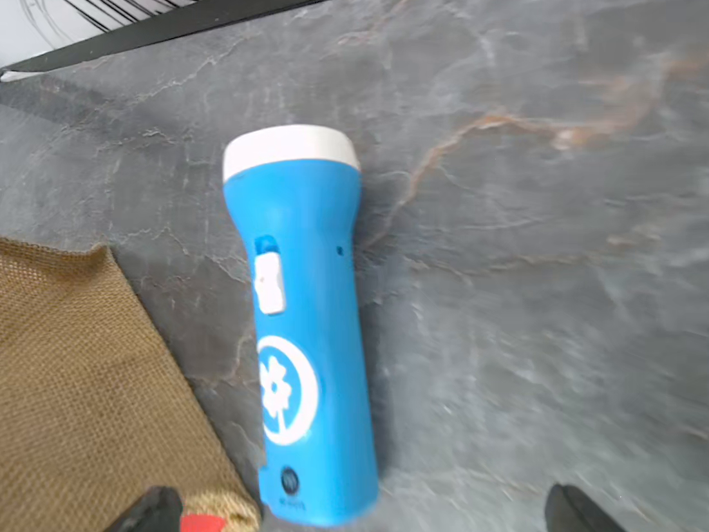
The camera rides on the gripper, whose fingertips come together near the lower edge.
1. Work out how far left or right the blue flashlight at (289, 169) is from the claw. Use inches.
1.0in left
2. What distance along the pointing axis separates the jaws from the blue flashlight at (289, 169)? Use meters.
0.072m
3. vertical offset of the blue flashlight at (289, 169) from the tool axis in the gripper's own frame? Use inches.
2.0in up
